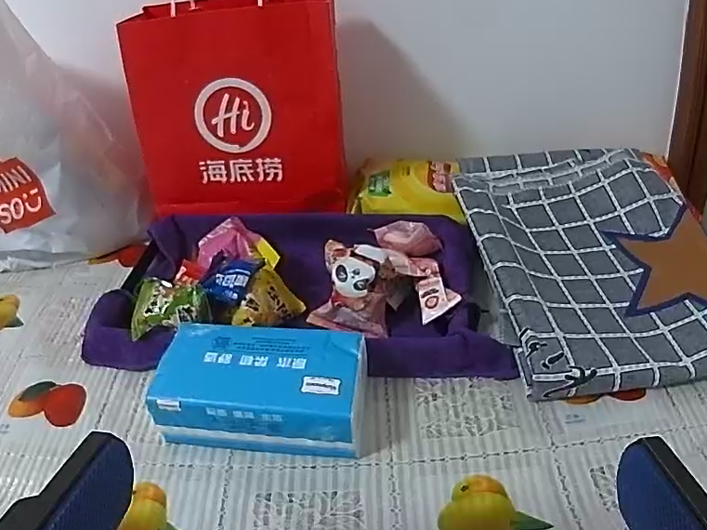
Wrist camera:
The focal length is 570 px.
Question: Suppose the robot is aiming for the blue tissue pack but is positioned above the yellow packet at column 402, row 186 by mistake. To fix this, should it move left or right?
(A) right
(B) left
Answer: B

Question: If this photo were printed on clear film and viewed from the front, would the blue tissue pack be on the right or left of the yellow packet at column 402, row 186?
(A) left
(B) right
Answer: A

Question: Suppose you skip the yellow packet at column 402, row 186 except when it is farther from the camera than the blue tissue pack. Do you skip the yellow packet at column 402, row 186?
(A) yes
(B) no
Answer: B

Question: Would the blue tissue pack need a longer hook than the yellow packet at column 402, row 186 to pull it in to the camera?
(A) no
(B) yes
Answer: A

